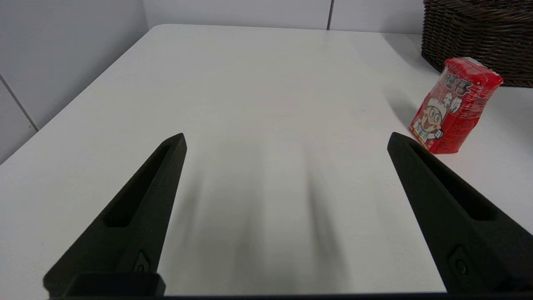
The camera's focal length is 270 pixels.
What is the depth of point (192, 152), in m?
0.28
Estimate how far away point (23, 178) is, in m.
0.24
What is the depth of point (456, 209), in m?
0.08
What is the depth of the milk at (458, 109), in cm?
25.1
